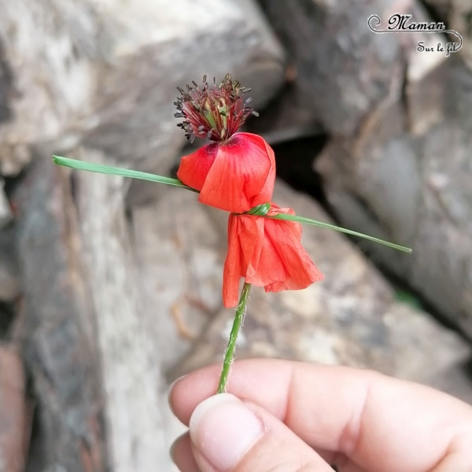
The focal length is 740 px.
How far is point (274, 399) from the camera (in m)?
0.220
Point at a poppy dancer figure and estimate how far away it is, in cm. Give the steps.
Pixel: (244, 197)
Endpoints: (204, 76), (225, 388)
Size in pixels = sqrt((225 - 204)^2 + (388 - 76)^2) = 313 px
Real size ≈ 6.5 cm
Depth = focal length * real size / size in pixels = 740 * 6.5 / 313 = 15.4 cm
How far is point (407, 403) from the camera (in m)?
0.205
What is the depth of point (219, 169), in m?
0.149
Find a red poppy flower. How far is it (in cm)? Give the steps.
Pixel: (229, 151)
Endpoints: (204, 77), (246, 211)
Size in pixels = sqrt((246 - 204)^2 + (211 - 77)^2) = 140 px
Real size ≈ 2.9 cm
Depth = focal length * real size / size in pixels = 740 * 2.9 / 140 = 15.3 cm
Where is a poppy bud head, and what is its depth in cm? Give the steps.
Pixel: (213, 109)
Endpoints: (176, 117), (250, 101)
Size in pixels = sqrt((250 - 176)^2 + (117 - 101)^2) = 76 px
Real size ≈ 1.6 cm
Depth = focal length * real size / size in pixels = 740 * 1.6 / 76 = 15.6 cm
